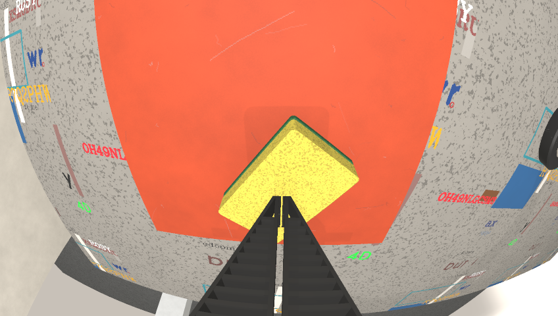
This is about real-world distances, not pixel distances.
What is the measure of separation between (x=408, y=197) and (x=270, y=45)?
0.598 feet

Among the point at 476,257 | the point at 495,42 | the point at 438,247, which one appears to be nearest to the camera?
the point at 495,42

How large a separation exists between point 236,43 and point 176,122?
7.5 cm

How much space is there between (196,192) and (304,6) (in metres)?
0.175

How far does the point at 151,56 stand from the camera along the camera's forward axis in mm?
134

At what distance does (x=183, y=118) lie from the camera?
0.160 meters

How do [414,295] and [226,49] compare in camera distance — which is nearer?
[226,49]

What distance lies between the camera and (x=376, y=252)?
24.7 cm

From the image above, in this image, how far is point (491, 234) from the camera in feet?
0.791

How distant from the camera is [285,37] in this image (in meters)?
0.128

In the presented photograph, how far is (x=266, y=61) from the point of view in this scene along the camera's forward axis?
0.137 meters

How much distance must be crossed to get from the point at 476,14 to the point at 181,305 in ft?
6.082

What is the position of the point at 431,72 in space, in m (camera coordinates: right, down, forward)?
(0.109, -0.061, 0.131)

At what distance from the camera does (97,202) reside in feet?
0.739

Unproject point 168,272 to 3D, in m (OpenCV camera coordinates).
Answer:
(-0.176, 0.181, 0.304)

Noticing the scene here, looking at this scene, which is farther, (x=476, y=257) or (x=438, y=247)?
(x=476, y=257)

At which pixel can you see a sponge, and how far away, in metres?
(291, 174), 0.153 metres

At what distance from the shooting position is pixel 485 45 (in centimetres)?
11.2
